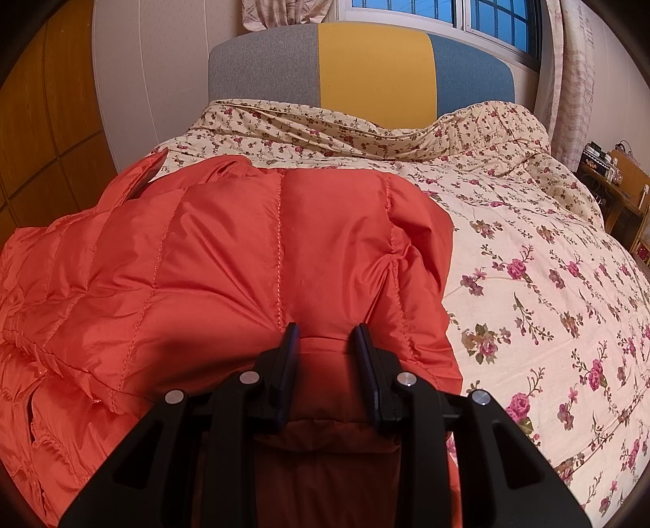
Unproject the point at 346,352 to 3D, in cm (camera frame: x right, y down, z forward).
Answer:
(0.9, 3.4, 10.1)

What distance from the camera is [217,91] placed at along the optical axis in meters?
0.611

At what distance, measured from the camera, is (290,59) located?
0.560 metres

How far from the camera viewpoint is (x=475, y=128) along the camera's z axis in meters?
0.622

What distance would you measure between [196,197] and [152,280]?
2.29 inches

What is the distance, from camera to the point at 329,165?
1.317ft

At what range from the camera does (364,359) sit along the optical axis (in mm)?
85

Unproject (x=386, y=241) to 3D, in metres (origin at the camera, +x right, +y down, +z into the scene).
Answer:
(0.031, -0.015, 0.125)

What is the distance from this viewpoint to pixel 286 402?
0.071m

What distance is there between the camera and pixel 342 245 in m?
0.120

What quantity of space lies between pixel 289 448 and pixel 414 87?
876 millimetres

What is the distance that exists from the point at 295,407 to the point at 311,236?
0.258 feet

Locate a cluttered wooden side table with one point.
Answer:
(615,193)

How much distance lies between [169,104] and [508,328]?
1.454 metres

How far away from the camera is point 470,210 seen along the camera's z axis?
21.4cm

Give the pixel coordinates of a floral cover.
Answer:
(548, 284)

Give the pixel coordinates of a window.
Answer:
(447,16)

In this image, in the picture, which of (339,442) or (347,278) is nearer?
(339,442)

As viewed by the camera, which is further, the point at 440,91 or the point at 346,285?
the point at 440,91

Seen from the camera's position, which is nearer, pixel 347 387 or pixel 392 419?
pixel 392 419

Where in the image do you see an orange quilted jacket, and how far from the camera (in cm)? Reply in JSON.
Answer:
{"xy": [243, 252], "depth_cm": 11.8}
